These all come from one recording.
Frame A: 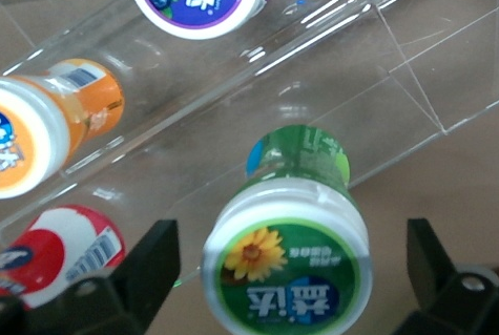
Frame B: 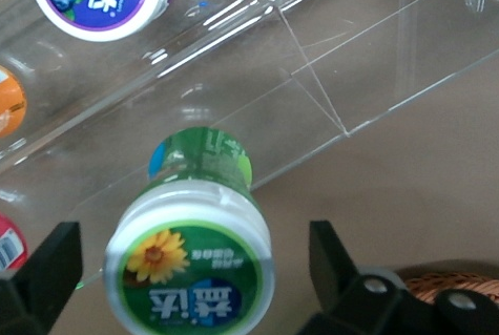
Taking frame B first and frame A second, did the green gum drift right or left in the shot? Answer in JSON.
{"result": "right"}
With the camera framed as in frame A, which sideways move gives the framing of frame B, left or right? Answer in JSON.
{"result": "right"}
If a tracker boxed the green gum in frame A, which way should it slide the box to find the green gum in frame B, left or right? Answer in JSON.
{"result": "left"}
